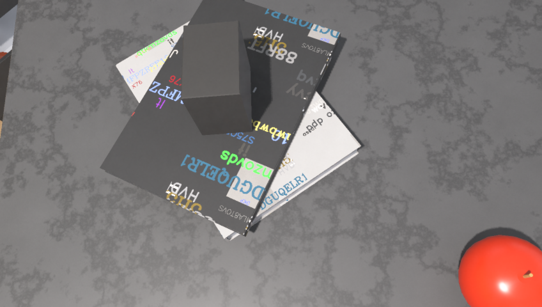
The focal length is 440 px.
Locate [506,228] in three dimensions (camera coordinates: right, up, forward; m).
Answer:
(0.219, -0.069, 0.406)

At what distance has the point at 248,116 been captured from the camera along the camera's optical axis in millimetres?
400

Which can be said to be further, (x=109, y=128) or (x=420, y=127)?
(x=109, y=128)

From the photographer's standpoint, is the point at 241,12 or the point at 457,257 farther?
the point at 241,12

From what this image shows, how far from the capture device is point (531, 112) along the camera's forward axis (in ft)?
1.456

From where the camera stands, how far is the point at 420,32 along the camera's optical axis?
488mm

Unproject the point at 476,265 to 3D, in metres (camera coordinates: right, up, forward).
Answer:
(0.163, -0.089, 0.347)

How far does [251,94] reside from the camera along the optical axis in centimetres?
43.9

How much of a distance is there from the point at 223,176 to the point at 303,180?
0.251 feet

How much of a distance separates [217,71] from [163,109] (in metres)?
0.105

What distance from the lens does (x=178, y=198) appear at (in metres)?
0.407

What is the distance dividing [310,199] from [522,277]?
0.188 m

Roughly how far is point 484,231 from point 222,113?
10.46 inches

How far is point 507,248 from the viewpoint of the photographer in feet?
1.122

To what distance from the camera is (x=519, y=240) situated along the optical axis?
13.75 inches

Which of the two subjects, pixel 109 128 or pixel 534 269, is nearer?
pixel 534 269

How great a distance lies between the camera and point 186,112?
0.438 metres
